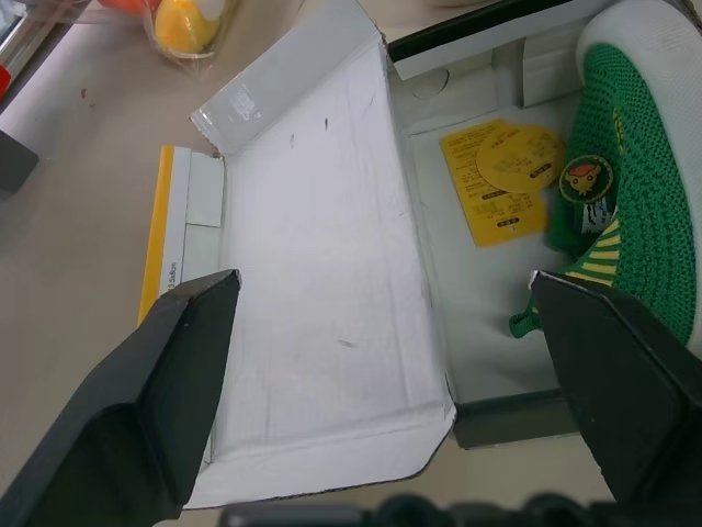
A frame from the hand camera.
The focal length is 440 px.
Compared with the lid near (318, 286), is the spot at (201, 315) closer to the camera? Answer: Yep
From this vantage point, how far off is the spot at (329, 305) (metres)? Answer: Roughly 0.175 metres.
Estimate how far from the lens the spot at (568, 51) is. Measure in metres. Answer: The camera is 0.212 metres from the spot at (568, 51).
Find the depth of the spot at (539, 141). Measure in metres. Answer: It's roughly 0.231 metres from the lens.
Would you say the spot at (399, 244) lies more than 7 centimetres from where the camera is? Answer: Yep
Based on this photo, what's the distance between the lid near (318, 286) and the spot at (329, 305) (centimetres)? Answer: ~1.2 centimetres
